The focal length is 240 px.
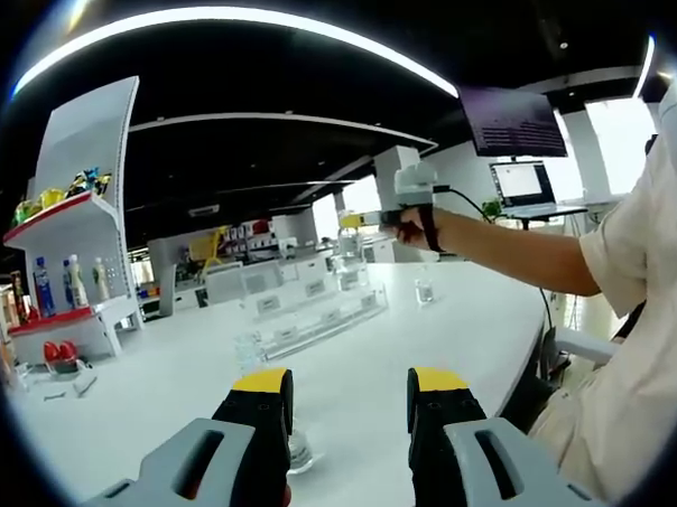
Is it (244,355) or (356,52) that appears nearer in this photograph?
(244,355)

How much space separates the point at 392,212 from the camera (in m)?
0.39

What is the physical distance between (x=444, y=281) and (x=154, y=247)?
267.31 inches

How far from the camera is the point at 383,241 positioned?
3469 mm

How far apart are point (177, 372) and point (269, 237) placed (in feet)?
18.18

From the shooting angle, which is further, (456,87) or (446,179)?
(446,179)

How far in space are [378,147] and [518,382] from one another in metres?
5.09

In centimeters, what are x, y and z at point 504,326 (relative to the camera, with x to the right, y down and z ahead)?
(28.9, 12.8, 32.5)

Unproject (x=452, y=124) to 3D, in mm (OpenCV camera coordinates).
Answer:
(2237, -2580, 3816)

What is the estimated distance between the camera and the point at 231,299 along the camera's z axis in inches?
45.86

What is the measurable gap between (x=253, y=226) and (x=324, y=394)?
231.95 inches

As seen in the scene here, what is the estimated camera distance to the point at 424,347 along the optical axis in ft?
1.15

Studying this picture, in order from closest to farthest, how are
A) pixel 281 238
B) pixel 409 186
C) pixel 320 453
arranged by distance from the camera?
pixel 320 453, pixel 409 186, pixel 281 238

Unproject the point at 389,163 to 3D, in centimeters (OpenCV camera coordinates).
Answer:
(104.2, -185.6, 457.4)

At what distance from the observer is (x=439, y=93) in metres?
2.82

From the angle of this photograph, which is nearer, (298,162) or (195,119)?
(195,119)

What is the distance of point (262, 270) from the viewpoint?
129.7cm

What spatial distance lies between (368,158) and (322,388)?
214.74 inches

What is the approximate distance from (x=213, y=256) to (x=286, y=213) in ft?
11.07

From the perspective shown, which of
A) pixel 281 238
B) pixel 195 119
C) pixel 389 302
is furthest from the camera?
pixel 281 238

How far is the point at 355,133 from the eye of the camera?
12.752ft

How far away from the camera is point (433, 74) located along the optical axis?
192.7cm

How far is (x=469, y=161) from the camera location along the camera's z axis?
4350 mm
